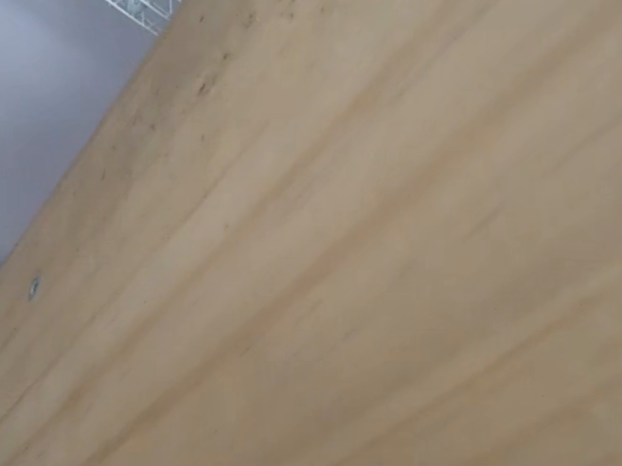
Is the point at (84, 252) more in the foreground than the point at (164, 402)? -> No
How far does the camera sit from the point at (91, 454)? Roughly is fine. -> 129 millimeters
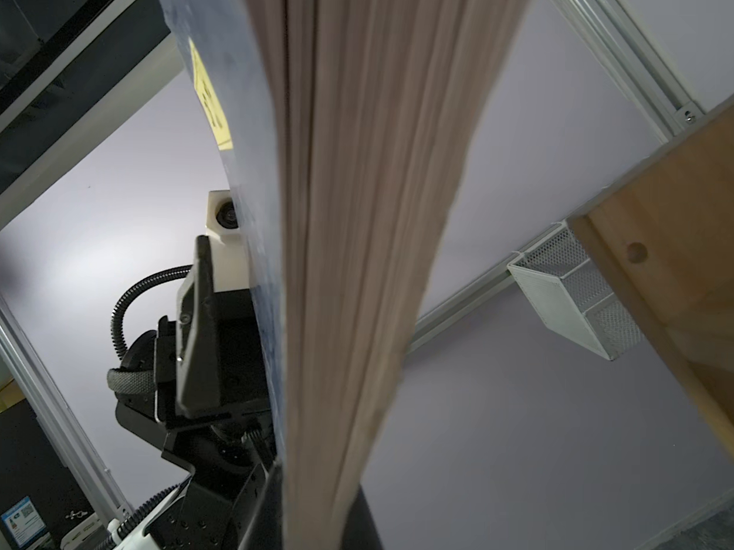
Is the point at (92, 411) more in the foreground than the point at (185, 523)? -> No
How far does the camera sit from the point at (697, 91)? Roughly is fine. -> 563 millimeters
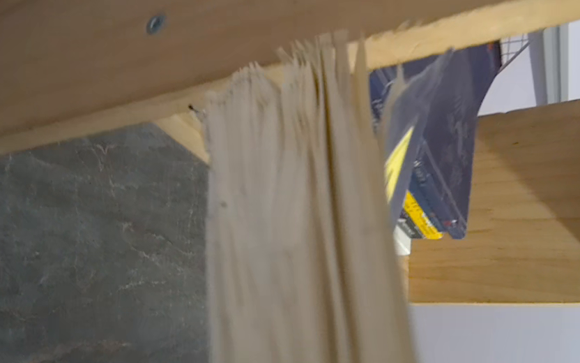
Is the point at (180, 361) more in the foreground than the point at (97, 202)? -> No
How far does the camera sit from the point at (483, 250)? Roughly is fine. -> 471 millimeters
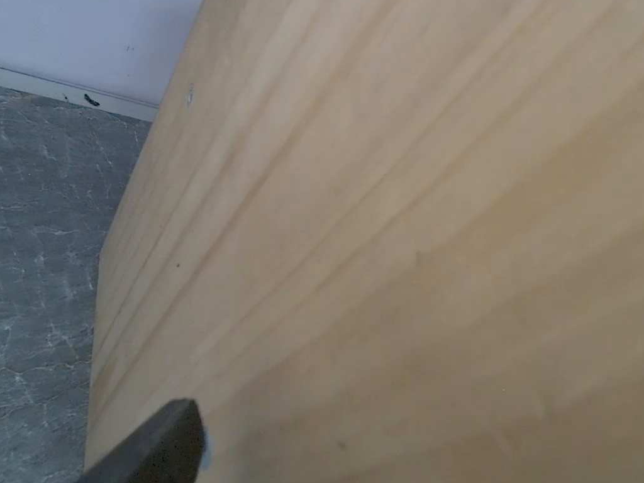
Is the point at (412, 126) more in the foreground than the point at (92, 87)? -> Yes
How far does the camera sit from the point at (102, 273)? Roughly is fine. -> 333 millimeters
